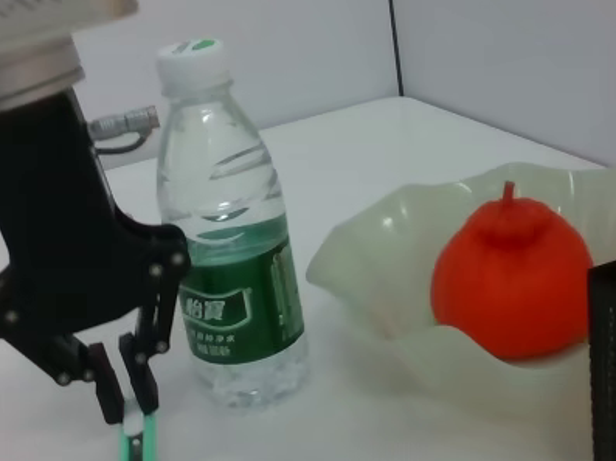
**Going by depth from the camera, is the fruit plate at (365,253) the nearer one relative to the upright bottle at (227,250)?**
No

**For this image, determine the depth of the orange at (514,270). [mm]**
Close to 457 mm.

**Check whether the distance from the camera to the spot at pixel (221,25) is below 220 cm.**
Yes

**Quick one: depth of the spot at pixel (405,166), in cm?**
Somewhere near 76.9 cm.

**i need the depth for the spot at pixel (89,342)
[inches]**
Around 22.2 in.

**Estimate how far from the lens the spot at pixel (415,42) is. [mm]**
About 924 mm.

